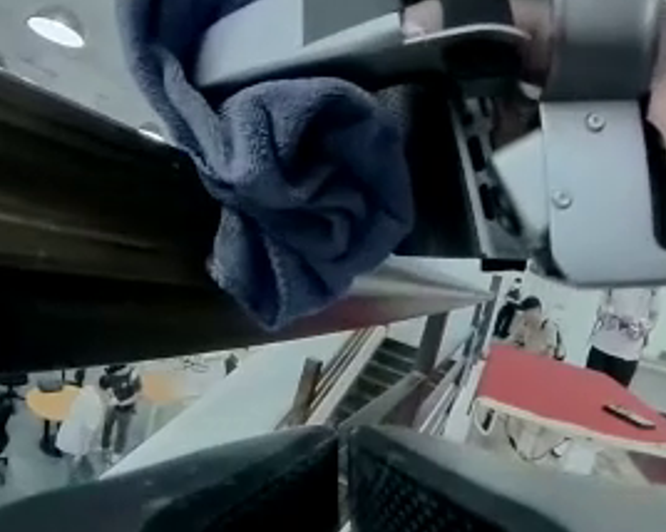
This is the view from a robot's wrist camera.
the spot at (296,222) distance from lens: 5.2 inches.
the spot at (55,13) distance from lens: 94.4 inches.
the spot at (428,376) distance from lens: 33.7 inches.
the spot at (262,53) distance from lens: 4.6 inches.
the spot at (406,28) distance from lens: 4.1 inches.
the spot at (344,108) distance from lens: 4.5 inches.
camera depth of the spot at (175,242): 5.2 inches.
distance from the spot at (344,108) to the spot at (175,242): 3.0 inches.
